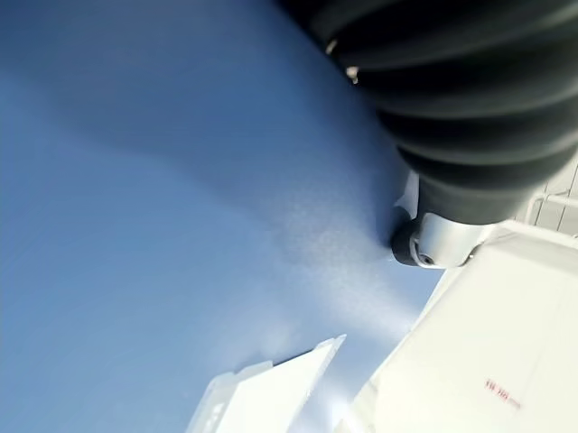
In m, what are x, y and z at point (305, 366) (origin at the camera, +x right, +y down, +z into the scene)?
(0.005, 0.068, 0.143)

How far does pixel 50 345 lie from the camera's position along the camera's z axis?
0.072 metres

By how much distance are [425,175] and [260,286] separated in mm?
64

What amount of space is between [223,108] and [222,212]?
27 millimetres

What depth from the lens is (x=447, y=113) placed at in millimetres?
50

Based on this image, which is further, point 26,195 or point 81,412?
point 81,412

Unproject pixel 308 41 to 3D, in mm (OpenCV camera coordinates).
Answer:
(3, -48, 71)

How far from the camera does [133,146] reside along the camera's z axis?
0.063 m

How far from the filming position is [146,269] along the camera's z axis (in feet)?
0.251

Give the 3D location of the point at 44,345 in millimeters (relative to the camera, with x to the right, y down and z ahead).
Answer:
(-63, 29, 72)

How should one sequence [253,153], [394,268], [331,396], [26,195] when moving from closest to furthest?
[26,195] → [253,153] → [394,268] → [331,396]

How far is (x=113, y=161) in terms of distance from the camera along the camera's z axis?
6.2 centimetres

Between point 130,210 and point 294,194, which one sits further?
point 294,194

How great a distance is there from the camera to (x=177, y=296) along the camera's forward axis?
0.280ft

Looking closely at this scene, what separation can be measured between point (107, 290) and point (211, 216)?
33 millimetres

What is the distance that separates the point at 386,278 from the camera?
142 millimetres

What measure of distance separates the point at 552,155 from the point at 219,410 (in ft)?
0.462

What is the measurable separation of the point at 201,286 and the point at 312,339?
0.069 meters

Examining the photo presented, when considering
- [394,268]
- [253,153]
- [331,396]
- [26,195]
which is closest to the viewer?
[26,195]

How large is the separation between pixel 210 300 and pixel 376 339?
0.113 meters

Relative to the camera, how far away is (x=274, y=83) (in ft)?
0.235

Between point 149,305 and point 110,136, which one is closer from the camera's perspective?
point 110,136

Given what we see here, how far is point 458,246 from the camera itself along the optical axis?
3.45 inches
